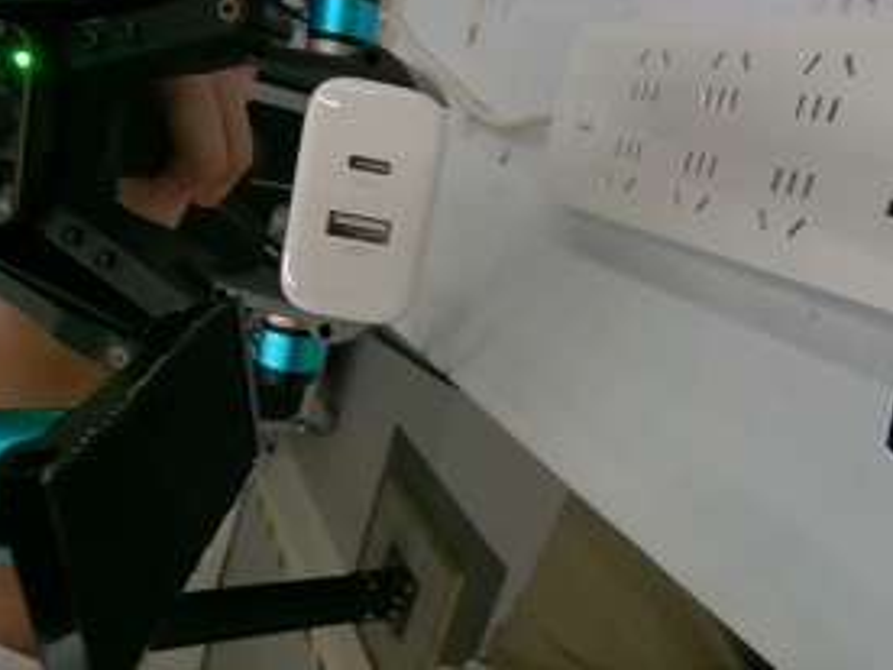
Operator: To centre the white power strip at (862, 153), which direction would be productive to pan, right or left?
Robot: right
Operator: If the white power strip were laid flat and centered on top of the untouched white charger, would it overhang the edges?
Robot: yes
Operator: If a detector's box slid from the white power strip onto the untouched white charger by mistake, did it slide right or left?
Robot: left
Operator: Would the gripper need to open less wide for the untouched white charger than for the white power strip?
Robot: yes
